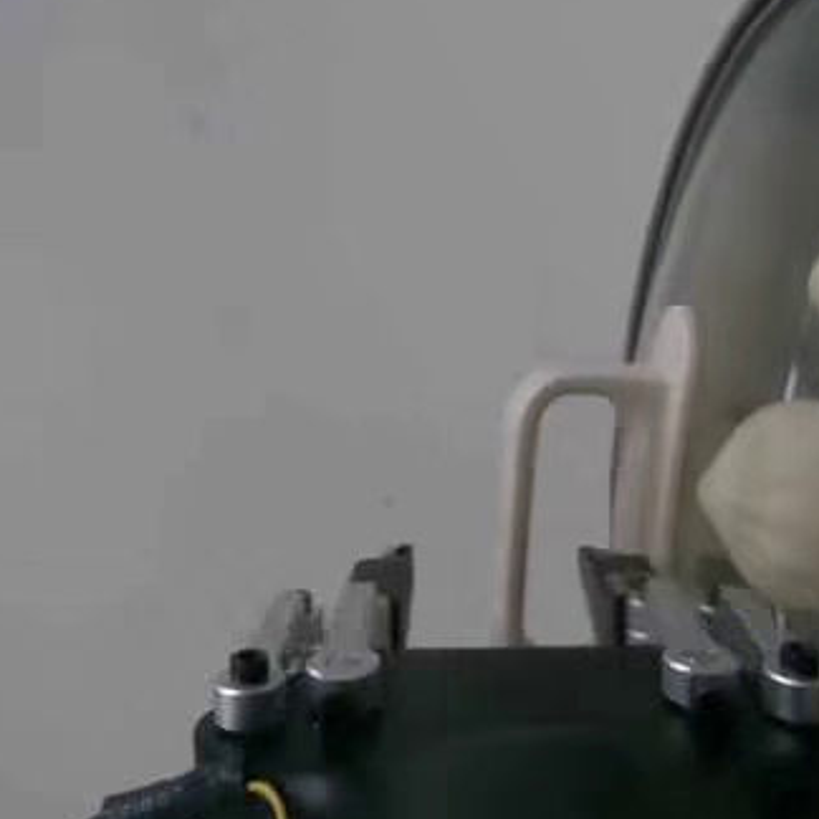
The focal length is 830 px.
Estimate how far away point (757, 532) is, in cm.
28.8
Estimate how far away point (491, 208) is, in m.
0.519
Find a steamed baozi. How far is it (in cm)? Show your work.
Location: (787, 491)
Opposite edges: (788, 403), (788, 607)
Span in the image = 607 − 403 = 204 px
True span ≈ 7.2 cm
Distance from the camera = focal length × true span ÷ span in the image = 830 × 7.2 ÷ 204 = 29.3 cm
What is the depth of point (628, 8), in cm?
51.4
